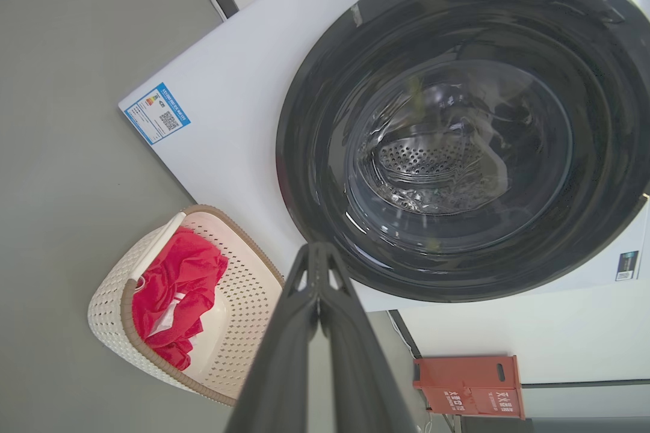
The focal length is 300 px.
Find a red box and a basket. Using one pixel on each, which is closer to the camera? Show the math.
Red box: pixel (468, 385), depth ≈ 131.7 cm
Basket: pixel (235, 320), depth ≈ 59.6 cm
Depths: 59.6 < 131.7
Closer: basket
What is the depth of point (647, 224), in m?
0.401
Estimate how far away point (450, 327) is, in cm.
131.1
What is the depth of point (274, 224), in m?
0.567
